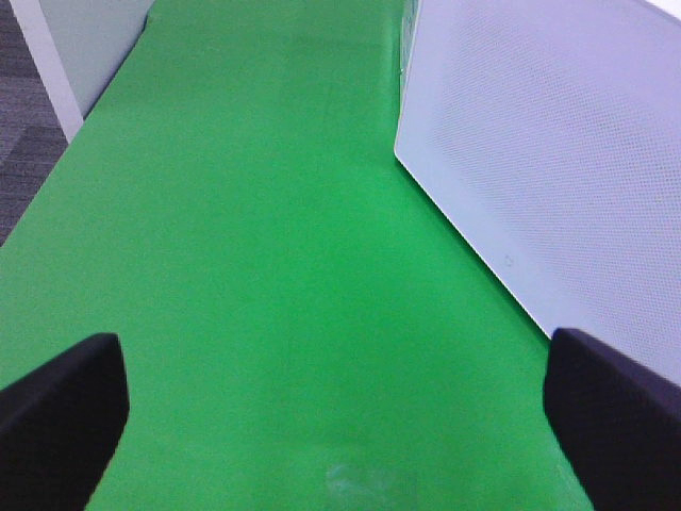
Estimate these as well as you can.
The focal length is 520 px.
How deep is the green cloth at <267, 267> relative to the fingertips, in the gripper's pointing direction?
32.2 cm.
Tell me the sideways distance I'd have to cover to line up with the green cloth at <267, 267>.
5.8 cm left.
